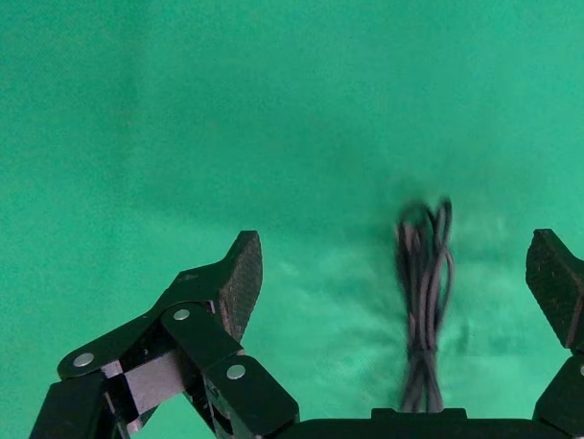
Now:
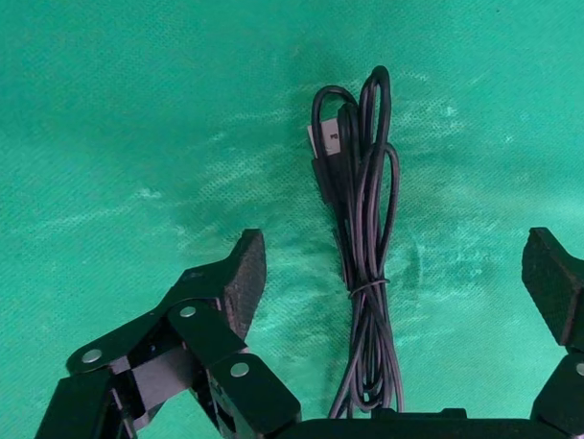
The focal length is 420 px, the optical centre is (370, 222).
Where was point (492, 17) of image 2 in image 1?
[534, 159]
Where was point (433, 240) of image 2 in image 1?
[481, 320]
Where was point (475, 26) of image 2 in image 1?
[521, 165]
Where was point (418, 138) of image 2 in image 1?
[475, 241]
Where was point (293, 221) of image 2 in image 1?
[379, 294]
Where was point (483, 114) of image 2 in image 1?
[524, 226]
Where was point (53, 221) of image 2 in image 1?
hidden
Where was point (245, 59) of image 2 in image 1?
[359, 182]
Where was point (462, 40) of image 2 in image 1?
[511, 174]
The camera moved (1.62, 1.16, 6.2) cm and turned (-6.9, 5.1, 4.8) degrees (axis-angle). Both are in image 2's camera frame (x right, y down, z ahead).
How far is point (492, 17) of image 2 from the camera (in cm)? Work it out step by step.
In image 1: (534, 159)
Lens distortion: small
With the camera's turn undone = (534, 159) rotated by (6.9, -5.1, -4.8) degrees = (488, 97)
Disparity in y = 97 - 17 = 80 px
Pixels from centre = 97 - 222 = -125 px
Depth = (focal length · move down - pixels from centre · move ahead) / disparity = (420 · 1.16 - (-125) · 6.2) / 80 = (487.2 - (-775)) / 80 = 1262.2 / 80 = 15.8 cm
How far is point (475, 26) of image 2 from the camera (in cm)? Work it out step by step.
In image 1: (521, 165)
Lens distortion: small
With the camera's turn undone = (521, 165) rotated by (6.9, -5.1, -4.8) degrees = (476, 104)
Disparity in y = 104 - 26 = 78 px
Pixels from centre = 104 - 222 = -118 px
Depth = (focal length · move down - pixels from centre · move ahead) / disparity = (420 · 1.16 - (-118) · 6.2) / 78 = (487.2 - (-731.6)) / 78 = 1218.8 / 78 = 15.6 cm
